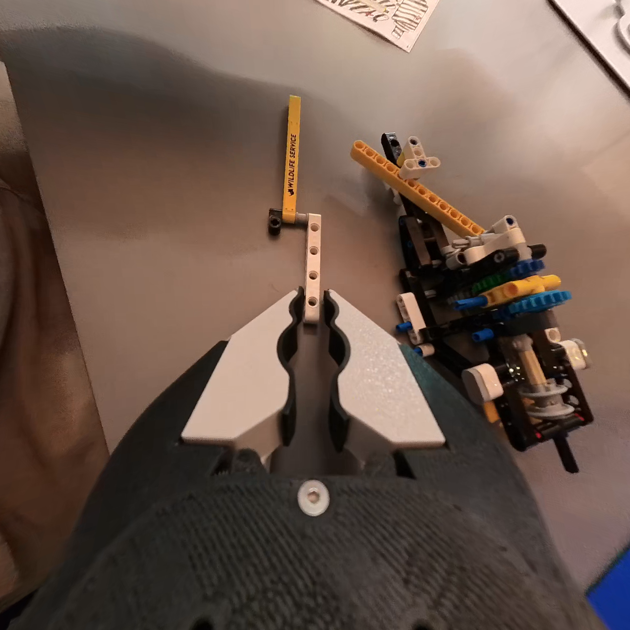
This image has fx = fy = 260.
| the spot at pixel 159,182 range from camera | 16.1 centimetres |
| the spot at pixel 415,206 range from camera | 17.0 centimetres |
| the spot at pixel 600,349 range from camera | 18.3 centimetres |
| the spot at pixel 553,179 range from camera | 22.2 centimetres |
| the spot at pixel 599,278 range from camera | 20.1 centimetres |
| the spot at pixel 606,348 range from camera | 18.4 centimetres |
